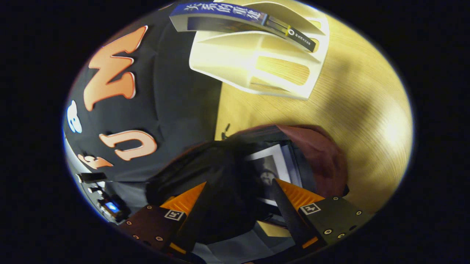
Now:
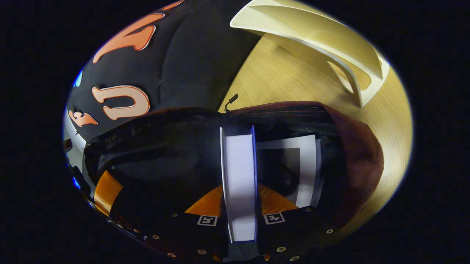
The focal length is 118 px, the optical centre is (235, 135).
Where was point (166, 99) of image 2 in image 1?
[168, 136]
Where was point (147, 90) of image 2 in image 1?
[149, 131]
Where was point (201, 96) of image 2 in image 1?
[196, 127]
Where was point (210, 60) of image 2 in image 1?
[193, 96]
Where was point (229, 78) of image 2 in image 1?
[214, 106]
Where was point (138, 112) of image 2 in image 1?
[148, 150]
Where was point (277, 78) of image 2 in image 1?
[247, 98]
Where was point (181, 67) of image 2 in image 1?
[172, 107]
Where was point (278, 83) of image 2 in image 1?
[249, 102]
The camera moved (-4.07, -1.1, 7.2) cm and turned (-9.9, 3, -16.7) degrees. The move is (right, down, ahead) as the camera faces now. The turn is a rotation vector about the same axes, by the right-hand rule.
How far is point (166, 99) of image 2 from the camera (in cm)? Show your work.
Same point in image 1: (168, 136)
Lens distortion: too large to triangulate
Estimated depth: about 41.9 cm
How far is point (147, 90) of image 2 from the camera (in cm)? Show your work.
Same point in image 1: (149, 131)
Lens distortion: too large to triangulate
Estimated depth: about 32.2 cm
